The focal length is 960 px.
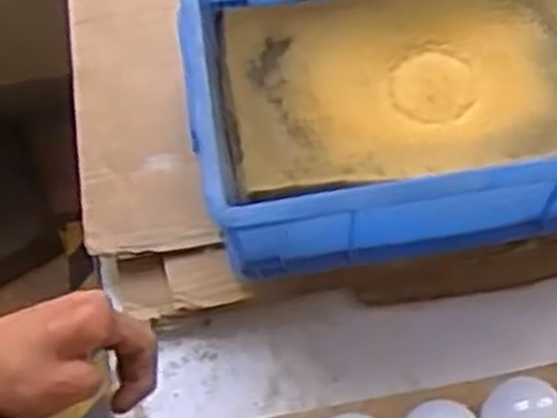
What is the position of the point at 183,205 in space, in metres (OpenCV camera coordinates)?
(-0.076, -0.003, 0.771)

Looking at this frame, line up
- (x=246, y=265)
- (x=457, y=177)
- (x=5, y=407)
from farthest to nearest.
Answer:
(x=246, y=265), (x=457, y=177), (x=5, y=407)

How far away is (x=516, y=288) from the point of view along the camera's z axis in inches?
30.54

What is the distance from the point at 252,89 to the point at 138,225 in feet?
0.468

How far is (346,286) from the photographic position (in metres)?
0.757

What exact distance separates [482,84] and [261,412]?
31.0 cm

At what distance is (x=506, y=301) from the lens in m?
0.778

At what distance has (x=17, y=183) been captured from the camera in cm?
175.1

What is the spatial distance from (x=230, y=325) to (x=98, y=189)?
0.505 ft

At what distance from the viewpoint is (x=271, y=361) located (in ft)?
2.519

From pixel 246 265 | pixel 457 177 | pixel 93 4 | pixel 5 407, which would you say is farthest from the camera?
pixel 93 4

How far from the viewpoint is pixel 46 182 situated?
174.3 cm

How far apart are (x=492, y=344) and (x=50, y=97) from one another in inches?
41.51

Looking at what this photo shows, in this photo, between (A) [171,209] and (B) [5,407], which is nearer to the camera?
(B) [5,407]

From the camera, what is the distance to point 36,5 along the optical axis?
1.440 metres

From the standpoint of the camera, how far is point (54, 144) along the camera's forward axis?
5.570 ft

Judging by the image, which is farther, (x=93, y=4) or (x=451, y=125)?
(x=93, y=4)

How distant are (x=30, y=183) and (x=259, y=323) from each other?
1070mm

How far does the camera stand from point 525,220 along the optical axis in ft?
2.370

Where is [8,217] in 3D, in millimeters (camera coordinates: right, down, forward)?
(-492, 14, 1781)

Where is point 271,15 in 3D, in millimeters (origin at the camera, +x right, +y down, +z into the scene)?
(-6, -156, 773)

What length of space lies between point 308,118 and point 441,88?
0.109 metres
